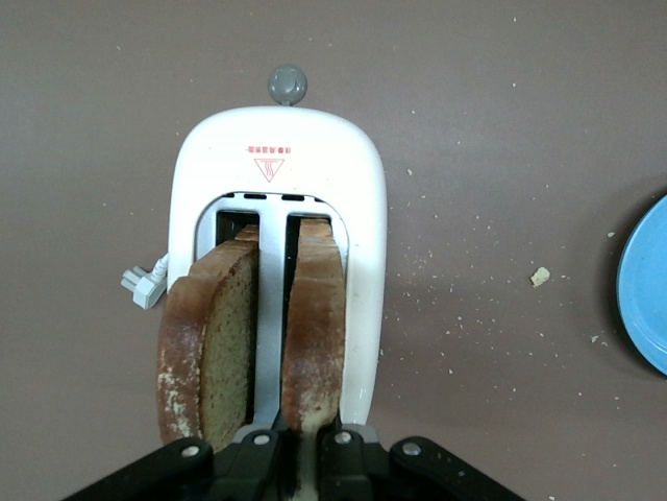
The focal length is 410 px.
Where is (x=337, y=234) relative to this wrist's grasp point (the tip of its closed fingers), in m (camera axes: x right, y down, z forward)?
(0.010, -0.074, 0.065)

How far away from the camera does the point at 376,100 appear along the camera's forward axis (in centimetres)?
37.4

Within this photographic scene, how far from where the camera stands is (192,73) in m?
0.380

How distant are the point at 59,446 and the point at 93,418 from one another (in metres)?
0.051

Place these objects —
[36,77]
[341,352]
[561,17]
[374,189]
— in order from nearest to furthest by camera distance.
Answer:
1. [341,352]
2. [374,189]
3. [561,17]
4. [36,77]

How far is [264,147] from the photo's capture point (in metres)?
0.223

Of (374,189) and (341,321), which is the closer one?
(341,321)

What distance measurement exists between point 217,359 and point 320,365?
0.270 feet

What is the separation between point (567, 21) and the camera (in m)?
0.357

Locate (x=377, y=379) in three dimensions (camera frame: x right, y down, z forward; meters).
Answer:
(0.041, 0.124, 0.402)

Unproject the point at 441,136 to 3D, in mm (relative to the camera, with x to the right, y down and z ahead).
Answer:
(97, -110, 374)

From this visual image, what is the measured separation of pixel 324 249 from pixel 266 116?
96 millimetres

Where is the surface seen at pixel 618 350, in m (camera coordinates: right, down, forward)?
(0.271, 0.091, 0.385)

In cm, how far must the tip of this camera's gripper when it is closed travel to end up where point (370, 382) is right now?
8.6

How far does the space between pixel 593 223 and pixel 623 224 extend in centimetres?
2.7

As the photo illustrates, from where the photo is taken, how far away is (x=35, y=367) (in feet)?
1.382

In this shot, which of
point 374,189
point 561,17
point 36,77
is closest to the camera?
point 374,189

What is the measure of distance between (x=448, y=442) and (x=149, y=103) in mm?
444

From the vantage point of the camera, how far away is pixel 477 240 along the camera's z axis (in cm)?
38.2

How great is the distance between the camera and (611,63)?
14.13 inches

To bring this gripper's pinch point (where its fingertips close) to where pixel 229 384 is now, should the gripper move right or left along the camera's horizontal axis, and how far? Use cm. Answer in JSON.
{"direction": "left", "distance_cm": 4.5}

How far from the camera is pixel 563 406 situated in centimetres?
39.4

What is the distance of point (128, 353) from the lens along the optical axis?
0.413 meters

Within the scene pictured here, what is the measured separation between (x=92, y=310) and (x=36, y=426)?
5.73 inches

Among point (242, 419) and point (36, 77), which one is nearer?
point (242, 419)

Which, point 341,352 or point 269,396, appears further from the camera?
point 269,396

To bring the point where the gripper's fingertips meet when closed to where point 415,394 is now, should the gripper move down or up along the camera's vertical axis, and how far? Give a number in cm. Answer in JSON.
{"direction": "down", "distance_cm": 7.6}
